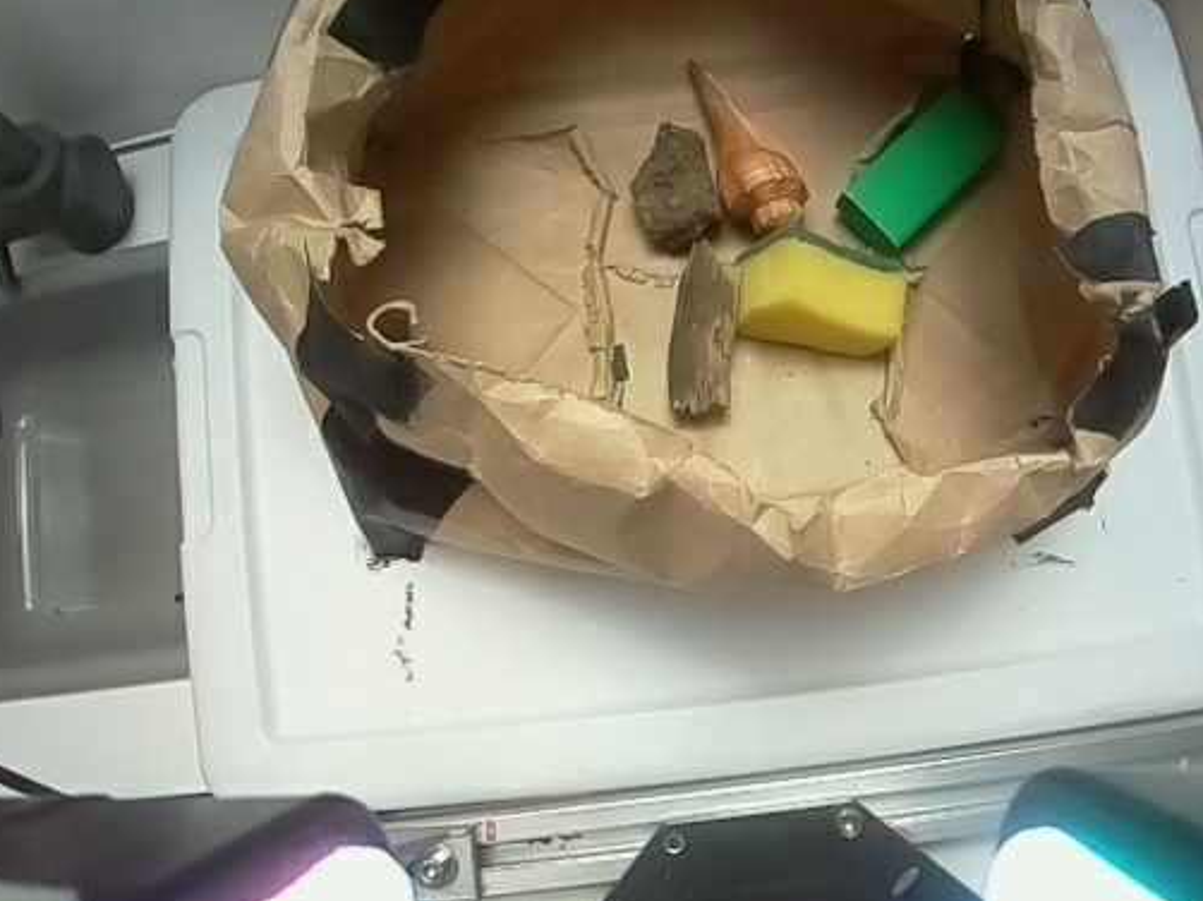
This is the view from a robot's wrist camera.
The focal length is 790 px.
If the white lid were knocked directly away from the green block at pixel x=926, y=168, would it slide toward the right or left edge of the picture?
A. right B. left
B. left

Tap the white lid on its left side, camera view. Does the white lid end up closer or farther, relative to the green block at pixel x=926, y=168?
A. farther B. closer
B. closer

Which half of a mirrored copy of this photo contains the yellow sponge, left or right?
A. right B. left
B. left

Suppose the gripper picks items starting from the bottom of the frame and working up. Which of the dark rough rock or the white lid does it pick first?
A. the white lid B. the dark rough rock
A. the white lid

